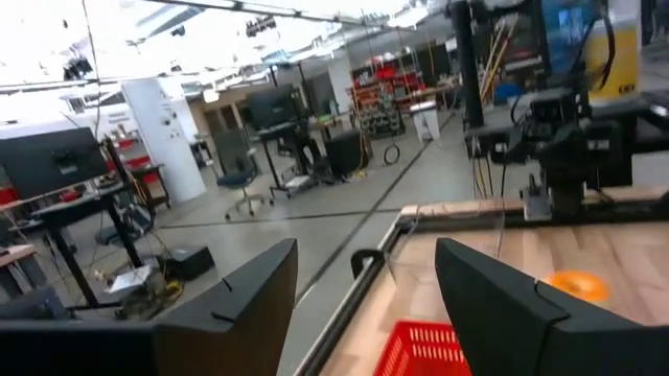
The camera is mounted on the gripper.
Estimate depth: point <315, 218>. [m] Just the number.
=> 3.719
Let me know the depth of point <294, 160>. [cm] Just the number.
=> 529.5
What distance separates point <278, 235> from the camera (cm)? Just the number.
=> 352.9
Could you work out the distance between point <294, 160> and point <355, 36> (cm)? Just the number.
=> 225.1
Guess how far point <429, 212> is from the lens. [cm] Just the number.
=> 89.6
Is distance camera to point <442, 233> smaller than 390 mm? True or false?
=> False.
